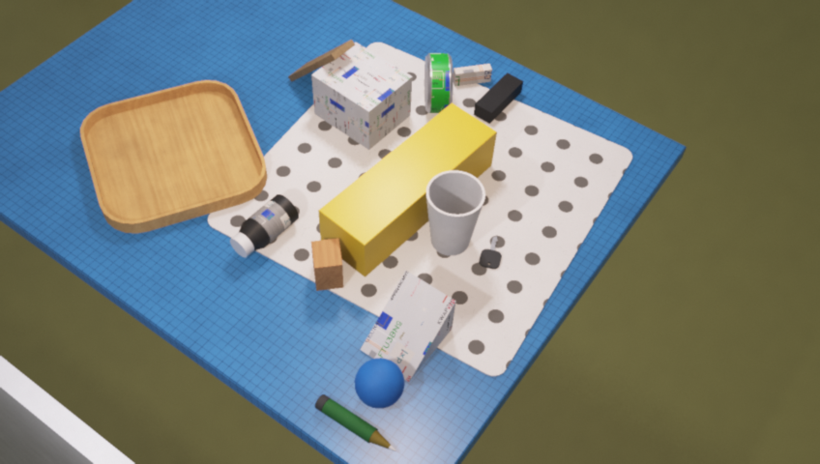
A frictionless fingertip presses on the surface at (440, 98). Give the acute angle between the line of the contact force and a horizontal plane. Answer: Around 15 degrees.
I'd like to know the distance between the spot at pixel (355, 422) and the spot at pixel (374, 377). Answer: Around 56 mm.
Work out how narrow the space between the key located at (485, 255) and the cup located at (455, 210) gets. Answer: Around 19 mm.
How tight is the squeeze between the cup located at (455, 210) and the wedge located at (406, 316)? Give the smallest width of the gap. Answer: Around 77 mm.
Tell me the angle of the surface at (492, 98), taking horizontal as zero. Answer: Around 0 degrees.
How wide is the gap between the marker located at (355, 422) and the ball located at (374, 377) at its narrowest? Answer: Around 15 mm.
